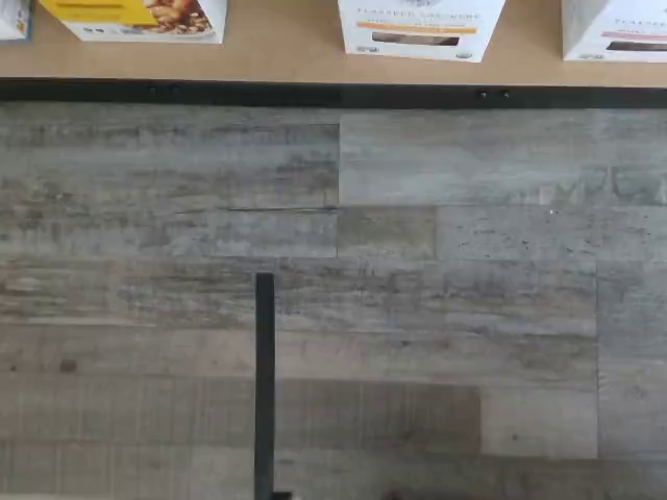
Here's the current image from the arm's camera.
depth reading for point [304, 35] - 56.5 centimeters.
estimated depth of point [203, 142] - 64.0 centimeters.
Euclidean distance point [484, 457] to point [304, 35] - 42.3 centimeters.
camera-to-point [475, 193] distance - 61.7 centimeters.
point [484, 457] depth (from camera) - 59.6 centimeters.
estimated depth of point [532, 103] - 60.4 centimeters.
